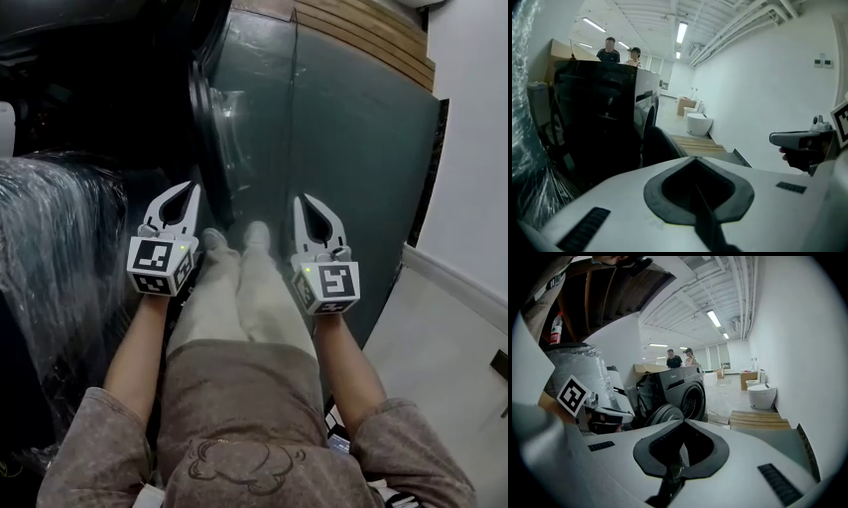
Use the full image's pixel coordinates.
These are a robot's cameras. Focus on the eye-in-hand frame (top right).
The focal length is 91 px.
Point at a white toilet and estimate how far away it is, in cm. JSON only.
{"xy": [697, 122], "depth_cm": 209.3}
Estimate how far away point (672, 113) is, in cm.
326.9
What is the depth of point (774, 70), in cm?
91.4
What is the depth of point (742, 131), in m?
1.339
